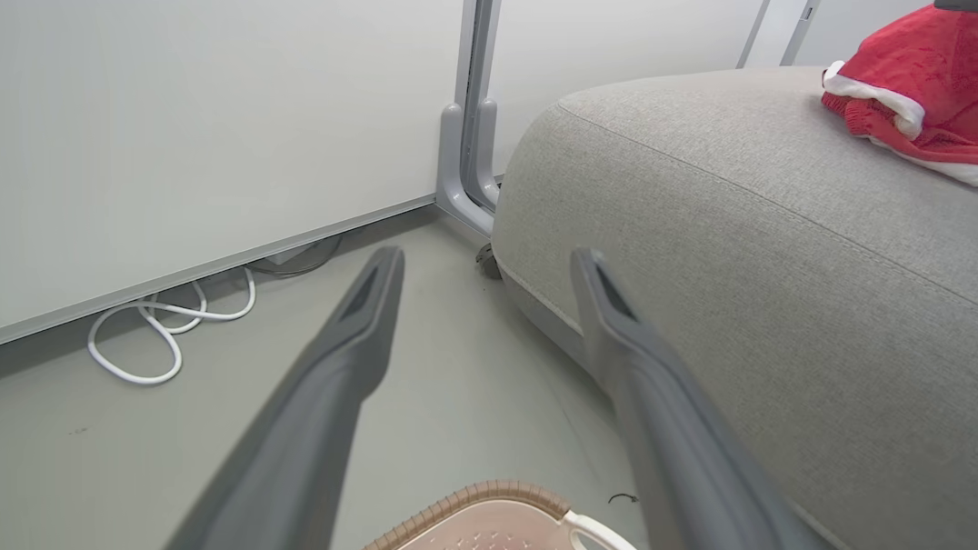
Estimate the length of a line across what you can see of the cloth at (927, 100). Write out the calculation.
Real span ≈ 12.1 cm
Opposite edges: (902, 156), (969, 13)
Span in the image = sqrt((969 - 902)^2 + (156 - 13)^2) = 158 px
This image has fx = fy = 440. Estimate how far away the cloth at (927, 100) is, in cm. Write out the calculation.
Depth = focal length * real span / span in the image = 440 * 12.1 / 158 = 33.7 cm
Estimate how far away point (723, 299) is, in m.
0.361
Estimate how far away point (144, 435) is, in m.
0.451
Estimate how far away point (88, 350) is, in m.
0.521
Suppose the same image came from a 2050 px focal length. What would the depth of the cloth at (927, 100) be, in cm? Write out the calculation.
Depth = focal length * real span / span in the image = 2050 * 12.1 / 158 = 157.0 cm
